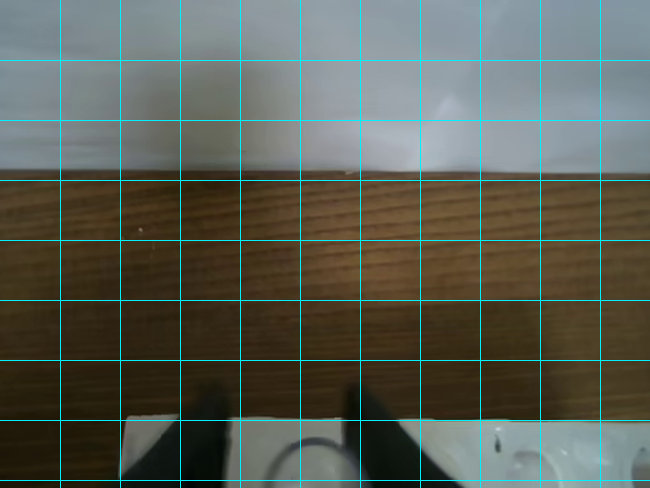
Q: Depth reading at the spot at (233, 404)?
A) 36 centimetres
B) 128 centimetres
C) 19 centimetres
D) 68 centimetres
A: C
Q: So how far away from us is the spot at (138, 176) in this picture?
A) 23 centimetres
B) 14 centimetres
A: A
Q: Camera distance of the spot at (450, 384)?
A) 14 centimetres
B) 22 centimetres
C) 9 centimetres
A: B
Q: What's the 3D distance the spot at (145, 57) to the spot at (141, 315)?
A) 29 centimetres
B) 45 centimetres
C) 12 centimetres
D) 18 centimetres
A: C
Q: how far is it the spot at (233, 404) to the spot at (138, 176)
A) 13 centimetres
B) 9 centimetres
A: A
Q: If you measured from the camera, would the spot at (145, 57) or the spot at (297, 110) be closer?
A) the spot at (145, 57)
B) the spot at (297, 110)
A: A
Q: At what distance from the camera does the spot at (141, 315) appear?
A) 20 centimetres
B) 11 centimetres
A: A
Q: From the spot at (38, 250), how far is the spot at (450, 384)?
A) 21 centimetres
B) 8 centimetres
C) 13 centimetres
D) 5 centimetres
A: A
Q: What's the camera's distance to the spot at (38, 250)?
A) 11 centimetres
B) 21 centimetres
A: B
